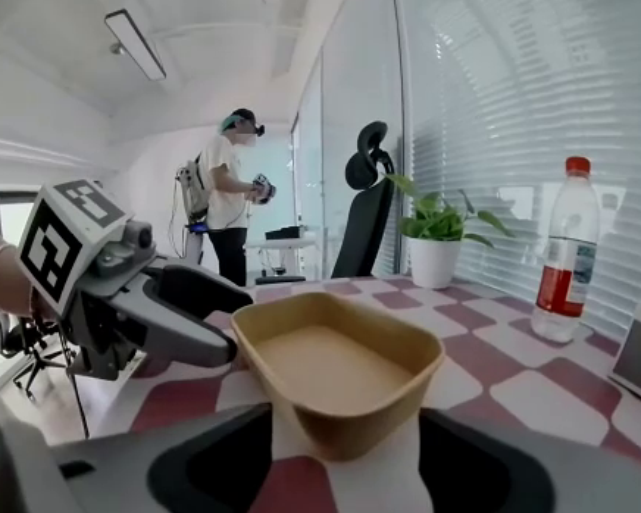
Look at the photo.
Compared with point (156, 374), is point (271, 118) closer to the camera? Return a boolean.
False

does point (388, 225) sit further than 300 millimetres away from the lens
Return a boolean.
True

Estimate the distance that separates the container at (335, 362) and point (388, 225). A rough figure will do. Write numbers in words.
Seven hundred nineteen millimetres

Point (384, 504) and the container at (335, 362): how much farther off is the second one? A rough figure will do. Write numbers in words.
One hundred seventeen millimetres

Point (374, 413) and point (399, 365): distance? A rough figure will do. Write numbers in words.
Ninety-nine millimetres

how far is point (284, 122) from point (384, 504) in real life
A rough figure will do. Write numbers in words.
Four thousand forty-five millimetres

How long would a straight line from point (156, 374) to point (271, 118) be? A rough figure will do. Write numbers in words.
Three thousand nine hundred forty-four millimetres

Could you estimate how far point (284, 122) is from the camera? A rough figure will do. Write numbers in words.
Three thousand three hundred seventy-nine millimetres

